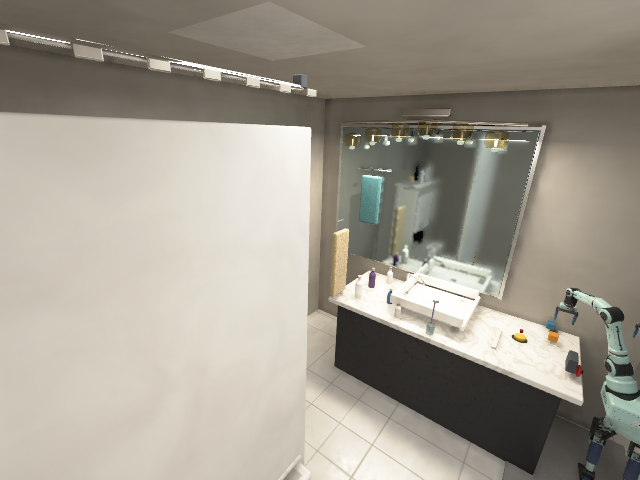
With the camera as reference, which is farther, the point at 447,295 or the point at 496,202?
the point at 447,295

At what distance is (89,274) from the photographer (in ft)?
2.484

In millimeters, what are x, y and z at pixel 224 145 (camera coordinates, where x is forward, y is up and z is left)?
(975, 299, 303)

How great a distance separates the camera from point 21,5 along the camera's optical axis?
3.102 ft

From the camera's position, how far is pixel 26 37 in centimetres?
61.9

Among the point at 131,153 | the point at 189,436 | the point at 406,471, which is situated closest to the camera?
the point at 131,153

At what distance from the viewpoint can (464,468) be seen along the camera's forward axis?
2226mm

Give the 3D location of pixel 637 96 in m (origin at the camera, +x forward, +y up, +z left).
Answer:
(1.943, 0.906, -2.005)

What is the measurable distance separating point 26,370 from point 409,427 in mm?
2613

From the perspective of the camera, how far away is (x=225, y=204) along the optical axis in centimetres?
102.9

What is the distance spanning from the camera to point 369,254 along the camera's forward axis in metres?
3.387

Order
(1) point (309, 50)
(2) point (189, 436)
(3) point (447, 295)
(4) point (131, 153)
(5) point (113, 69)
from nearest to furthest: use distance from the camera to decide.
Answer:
(4) point (131, 153) → (2) point (189, 436) → (1) point (309, 50) → (5) point (113, 69) → (3) point (447, 295)

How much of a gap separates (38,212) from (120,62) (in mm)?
1551

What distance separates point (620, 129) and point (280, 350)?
8.407ft

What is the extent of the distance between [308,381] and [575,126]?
2.979 meters

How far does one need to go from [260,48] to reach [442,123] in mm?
1873

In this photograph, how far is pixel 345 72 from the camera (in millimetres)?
1829

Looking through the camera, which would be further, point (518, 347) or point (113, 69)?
point (518, 347)

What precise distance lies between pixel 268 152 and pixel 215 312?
0.609 m

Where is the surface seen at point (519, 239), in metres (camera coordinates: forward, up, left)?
(2.530, 0.004, -1.640)

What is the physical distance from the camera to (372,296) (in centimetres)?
295.1

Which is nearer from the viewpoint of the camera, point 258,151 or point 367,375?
point 258,151

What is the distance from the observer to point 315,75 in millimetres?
1959
